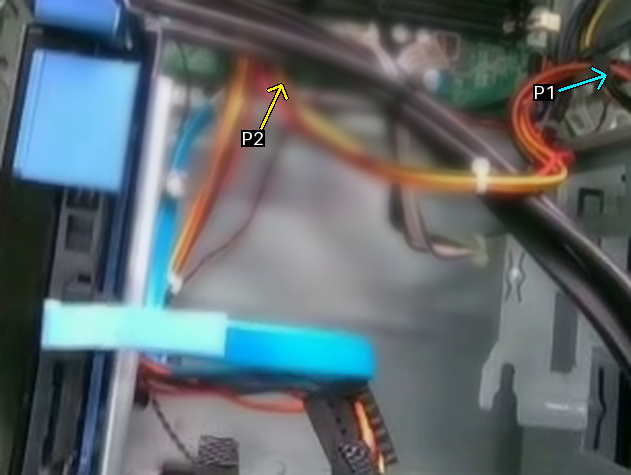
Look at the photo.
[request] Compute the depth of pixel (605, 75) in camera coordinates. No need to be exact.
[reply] approximately 0.28 m
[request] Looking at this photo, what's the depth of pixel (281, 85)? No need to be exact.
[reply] approximately 0.25 m
